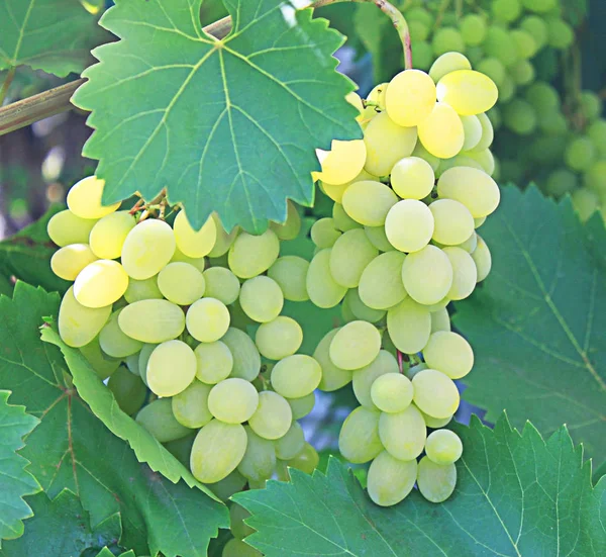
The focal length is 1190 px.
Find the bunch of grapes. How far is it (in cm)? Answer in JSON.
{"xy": [404, 268], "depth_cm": 56.5}
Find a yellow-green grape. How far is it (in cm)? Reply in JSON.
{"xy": [387, 144], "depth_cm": 57.3}
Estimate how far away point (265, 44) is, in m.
0.56
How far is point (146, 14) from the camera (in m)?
0.56
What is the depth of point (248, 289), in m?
0.59
